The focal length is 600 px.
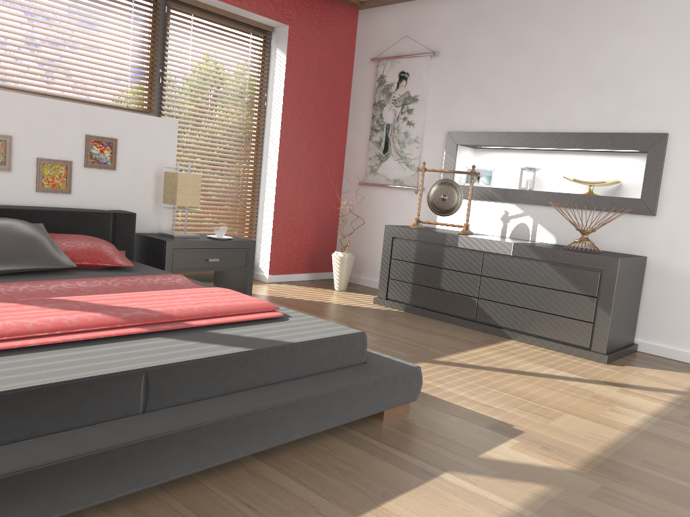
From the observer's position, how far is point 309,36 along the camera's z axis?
16.3 feet

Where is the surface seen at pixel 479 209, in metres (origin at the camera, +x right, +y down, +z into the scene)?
(1.03, -0.37, 4.57)

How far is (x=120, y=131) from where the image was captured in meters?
3.82

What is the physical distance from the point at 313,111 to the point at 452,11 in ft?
4.52

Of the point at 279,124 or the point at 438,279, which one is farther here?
the point at 279,124

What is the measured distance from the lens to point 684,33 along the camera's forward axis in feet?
11.8

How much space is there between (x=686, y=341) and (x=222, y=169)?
3.46m

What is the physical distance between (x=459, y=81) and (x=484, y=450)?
334 centimetres

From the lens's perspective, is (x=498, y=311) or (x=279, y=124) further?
(x=279, y=124)

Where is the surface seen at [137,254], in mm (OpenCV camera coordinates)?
(-1367, -24, 3929)

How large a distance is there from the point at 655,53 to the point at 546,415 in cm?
255

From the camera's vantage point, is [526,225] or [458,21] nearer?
[526,225]

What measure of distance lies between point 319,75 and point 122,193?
82.2 inches

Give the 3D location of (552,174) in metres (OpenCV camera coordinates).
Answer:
(1.54, -0.63, 4.43)

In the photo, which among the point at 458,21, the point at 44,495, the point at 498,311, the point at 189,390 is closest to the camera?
the point at 44,495

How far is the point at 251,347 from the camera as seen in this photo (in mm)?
1922

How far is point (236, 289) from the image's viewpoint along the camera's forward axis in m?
4.28

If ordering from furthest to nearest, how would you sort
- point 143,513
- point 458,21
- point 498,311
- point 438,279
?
point 458,21
point 438,279
point 498,311
point 143,513

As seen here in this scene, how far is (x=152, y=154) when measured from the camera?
4006mm

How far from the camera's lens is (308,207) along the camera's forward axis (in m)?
5.26

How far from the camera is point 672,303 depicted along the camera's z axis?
3.67 meters

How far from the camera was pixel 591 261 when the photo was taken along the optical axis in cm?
345

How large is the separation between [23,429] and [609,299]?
300 cm
